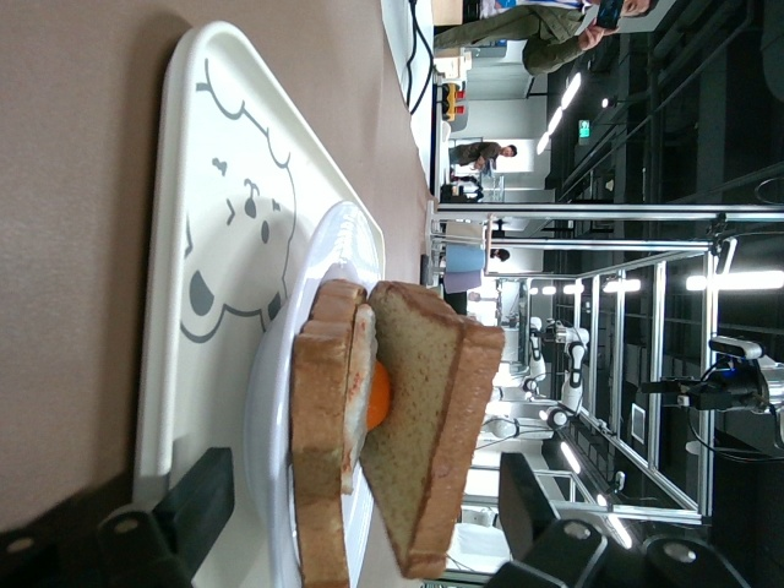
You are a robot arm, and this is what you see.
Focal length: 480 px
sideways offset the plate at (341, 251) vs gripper left: 16 millimetres
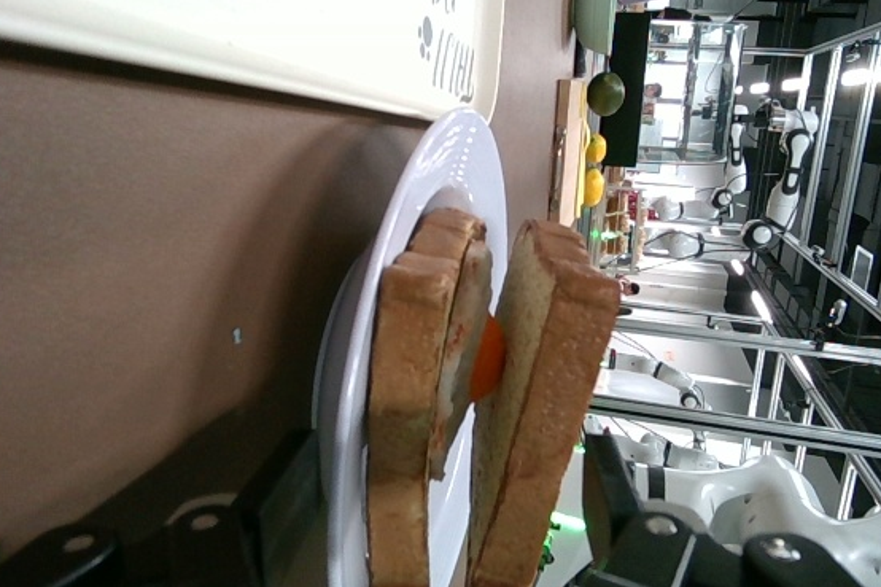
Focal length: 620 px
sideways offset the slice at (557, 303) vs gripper right: 30 millimetres
